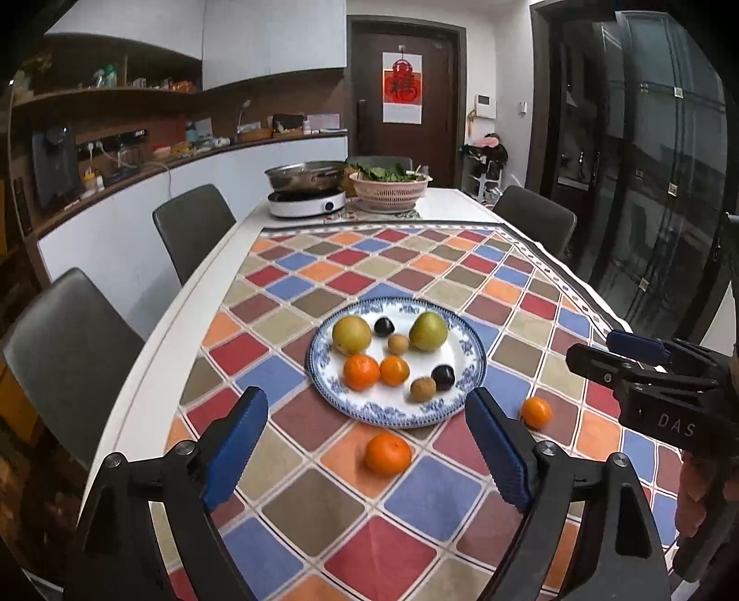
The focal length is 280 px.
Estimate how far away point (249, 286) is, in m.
0.495
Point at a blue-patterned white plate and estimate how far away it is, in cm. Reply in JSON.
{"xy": [381, 405], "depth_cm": 28.4}
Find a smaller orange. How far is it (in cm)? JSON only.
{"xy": [393, 370], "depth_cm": 30.1}
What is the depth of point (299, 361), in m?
0.348
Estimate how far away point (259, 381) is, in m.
0.319
